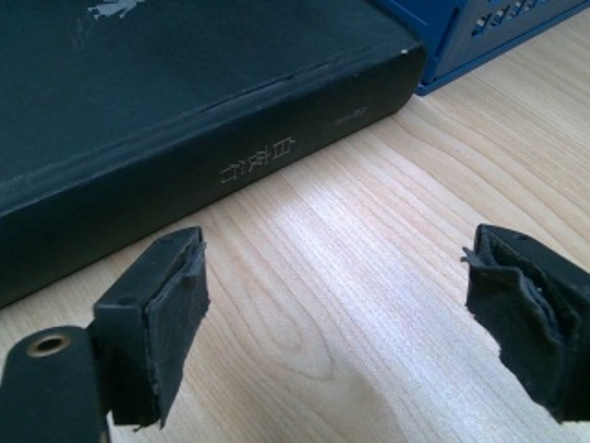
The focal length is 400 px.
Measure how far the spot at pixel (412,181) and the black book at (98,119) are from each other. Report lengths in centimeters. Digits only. 12.6
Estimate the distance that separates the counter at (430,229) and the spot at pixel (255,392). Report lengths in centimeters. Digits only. 9.4
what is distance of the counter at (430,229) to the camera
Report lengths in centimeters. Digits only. 16.5
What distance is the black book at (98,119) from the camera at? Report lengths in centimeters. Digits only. 12.9
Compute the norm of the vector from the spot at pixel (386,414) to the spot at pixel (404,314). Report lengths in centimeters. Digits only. 3.5
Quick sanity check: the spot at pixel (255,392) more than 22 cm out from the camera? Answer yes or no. no
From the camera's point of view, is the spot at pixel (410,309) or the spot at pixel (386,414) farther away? spot at pixel (410,309)
